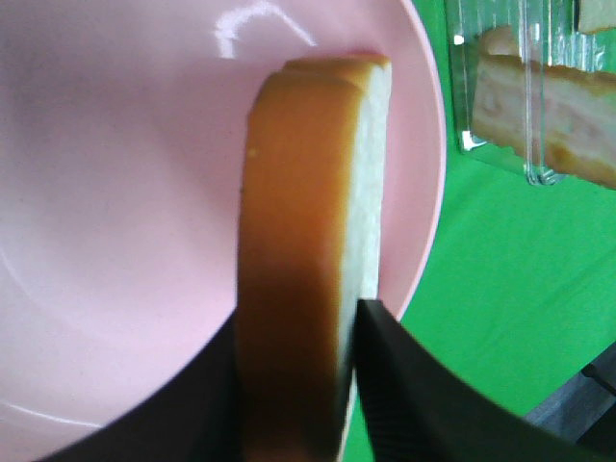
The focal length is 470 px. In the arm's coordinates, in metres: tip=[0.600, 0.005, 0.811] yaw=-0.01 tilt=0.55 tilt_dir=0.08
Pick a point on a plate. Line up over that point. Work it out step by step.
Plate: at (127, 96)
Spot straight below the gripper: (203, 242)
Error right in the picture ≈ -0.023 m
Error up in the picture ≈ 0.054 m
Picture right, in the arm's axes = (cos(yaw), sin(yaw)) = (cos(-0.01), sin(-0.01)) = (1.000, -0.010)
Picture up, in the arm's axes = (-sin(yaw), cos(yaw)) = (0.010, 1.000)
Move = error right × picture right + error up × picture up = -0.023 × (1.000, -0.010) + 0.054 × (0.010, 1.000) = (-0.022, 0.054) m
Goal = tip + move = (0.600, 0.005) + (-0.022, 0.054) = (0.578, 0.059) m
Distance to move = √((-0.022)² + 0.054²) = 0.058 m
Lined up before the move (within 0.02 m)? 0.058 ≥ 0.02, so no
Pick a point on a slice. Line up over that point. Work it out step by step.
Slice: at (311, 178)
Spot straight below the gripper: (203, 242)
Error right in the picture ≈ -0.018 m (as if seen from straight overhead; perspective puts the point's pixel right of the landing spot)
Error up in the picture ≈ 0.050 m
Picture right, in the arm's axes = (cos(yaw), sin(yaw)) = (cos(-0.01), sin(-0.01)) = (1.000, -0.010)
Picture up, in the arm's axes = (-sin(yaw), cos(yaw)) = (0.010, 1.000)
Move = error right × picture right + error up × picture up = -0.018 × (1.000, -0.010) + 0.050 × (0.010, 1.000) = (-0.017, 0.050) m
Goal = tip + move = (0.600, 0.005) + (-0.017, 0.050) = (0.583, 0.055) m
Distance to move = √((-0.017)² + 0.050²) = 0.053 m
Lined up before the move (within 0.02 m)? 0.053 ≥ 0.02, so no
